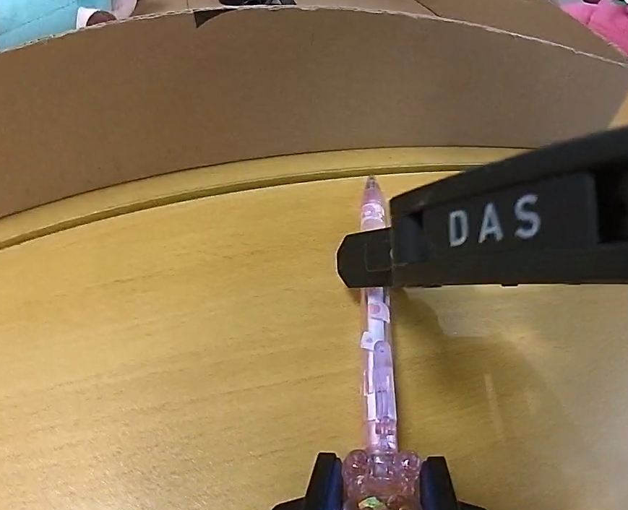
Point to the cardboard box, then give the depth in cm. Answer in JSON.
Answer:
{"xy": [263, 102], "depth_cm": 18.6}

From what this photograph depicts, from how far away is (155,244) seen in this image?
16.8 cm

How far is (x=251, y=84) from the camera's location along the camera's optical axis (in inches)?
6.99

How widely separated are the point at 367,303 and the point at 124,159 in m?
0.12

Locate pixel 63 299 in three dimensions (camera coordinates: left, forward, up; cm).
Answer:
(9.5, 14.6, -1.2)

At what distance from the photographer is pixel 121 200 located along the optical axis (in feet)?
0.60

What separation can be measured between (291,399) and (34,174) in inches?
5.83

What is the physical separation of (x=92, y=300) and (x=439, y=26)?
0.18m

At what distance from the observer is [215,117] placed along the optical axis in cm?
18.4

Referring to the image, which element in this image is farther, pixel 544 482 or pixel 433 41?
pixel 433 41

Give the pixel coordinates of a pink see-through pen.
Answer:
(379, 355)

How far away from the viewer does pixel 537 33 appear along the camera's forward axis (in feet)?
0.94

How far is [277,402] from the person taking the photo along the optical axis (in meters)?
0.13

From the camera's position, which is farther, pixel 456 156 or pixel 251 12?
pixel 456 156

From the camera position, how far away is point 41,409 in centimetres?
11.9

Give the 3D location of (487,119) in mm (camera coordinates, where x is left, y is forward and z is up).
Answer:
(-96, 233, 82)

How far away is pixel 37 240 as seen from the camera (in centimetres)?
16.4

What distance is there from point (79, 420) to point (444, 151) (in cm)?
21.8

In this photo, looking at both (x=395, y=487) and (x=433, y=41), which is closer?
(x=395, y=487)
